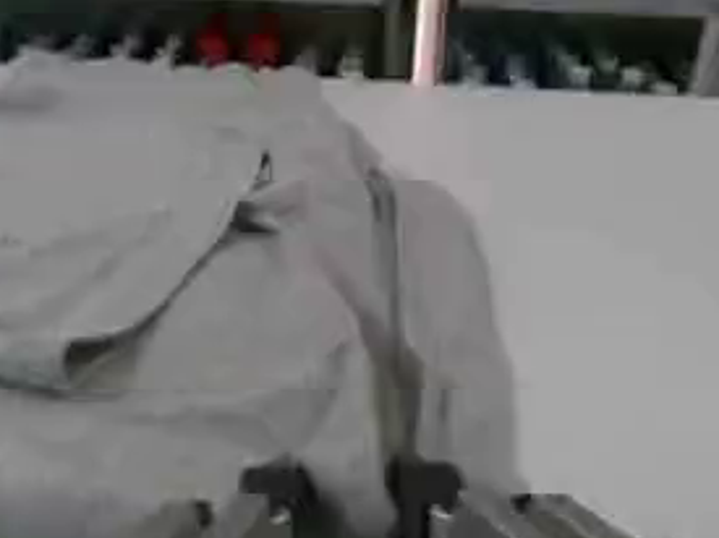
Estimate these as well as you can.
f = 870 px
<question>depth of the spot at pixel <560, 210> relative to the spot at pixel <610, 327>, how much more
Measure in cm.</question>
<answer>approximately 9 cm</answer>
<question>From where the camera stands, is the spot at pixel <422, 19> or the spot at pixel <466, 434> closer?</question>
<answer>the spot at pixel <466, 434></answer>
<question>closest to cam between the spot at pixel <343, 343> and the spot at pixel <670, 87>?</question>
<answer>the spot at pixel <343, 343></answer>
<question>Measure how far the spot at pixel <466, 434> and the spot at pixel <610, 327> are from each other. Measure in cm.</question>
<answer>approximately 9 cm</answer>
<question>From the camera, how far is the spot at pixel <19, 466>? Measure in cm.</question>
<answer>approximately 23 cm</answer>
